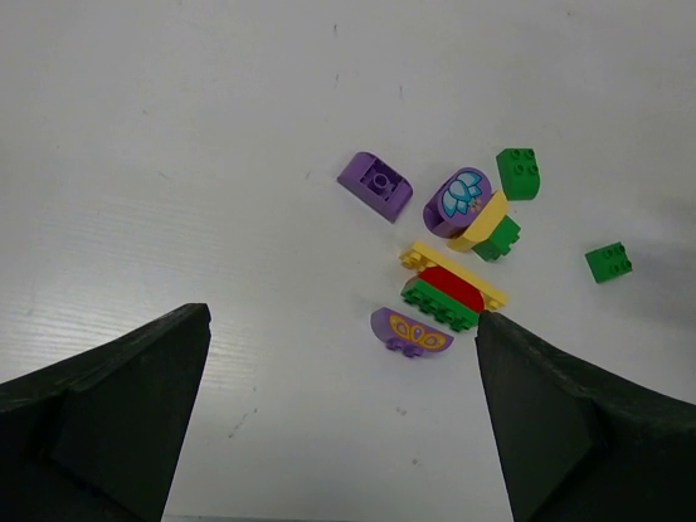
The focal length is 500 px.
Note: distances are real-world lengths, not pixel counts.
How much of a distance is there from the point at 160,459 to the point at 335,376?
0.279 meters

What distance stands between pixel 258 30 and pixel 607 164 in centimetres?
38.6

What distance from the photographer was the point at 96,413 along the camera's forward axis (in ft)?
0.289

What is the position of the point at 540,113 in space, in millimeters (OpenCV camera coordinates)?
(205, -157, 519)

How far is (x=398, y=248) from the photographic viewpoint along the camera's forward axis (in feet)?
1.422

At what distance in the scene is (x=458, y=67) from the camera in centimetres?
50.5

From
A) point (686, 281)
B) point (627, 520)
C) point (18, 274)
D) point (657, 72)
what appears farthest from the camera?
point (657, 72)

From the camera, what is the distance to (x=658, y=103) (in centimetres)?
57.6

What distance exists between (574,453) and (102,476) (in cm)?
8.4

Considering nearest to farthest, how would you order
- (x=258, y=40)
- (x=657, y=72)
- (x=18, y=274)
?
(x=18, y=274) < (x=258, y=40) < (x=657, y=72)

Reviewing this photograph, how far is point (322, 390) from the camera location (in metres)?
0.384

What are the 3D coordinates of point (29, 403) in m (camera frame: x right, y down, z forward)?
(-0.047, 0.021, 0.074)

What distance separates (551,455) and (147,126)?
39.6cm

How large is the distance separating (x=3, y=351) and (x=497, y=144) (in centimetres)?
45.1

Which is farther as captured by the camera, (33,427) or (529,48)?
(529,48)

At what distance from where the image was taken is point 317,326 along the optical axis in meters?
0.396

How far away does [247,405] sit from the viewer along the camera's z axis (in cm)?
36.7

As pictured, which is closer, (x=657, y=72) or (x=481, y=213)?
(x=481, y=213)

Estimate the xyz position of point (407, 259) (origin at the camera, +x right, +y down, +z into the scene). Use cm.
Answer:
(5.0, -0.1, 41.9)

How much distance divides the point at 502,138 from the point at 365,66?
0.155 m

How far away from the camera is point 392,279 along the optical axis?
1.391ft

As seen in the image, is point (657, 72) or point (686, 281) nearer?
point (686, 281)

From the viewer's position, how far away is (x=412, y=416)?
0.398 m
